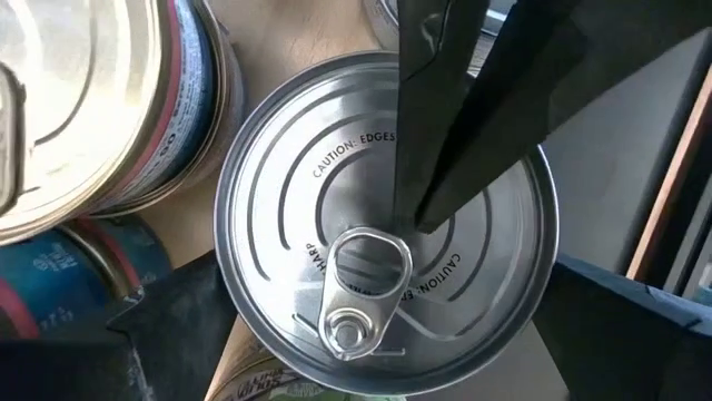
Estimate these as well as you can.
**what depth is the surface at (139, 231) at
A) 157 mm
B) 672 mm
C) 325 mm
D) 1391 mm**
A

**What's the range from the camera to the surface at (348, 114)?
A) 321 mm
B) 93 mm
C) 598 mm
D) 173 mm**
B

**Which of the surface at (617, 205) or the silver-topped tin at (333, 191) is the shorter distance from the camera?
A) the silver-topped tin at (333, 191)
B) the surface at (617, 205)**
A

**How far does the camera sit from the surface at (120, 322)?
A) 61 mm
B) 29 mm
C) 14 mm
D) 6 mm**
A

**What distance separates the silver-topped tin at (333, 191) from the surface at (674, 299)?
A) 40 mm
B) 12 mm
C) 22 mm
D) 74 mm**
D

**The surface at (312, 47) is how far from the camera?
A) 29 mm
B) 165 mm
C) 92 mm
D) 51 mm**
B

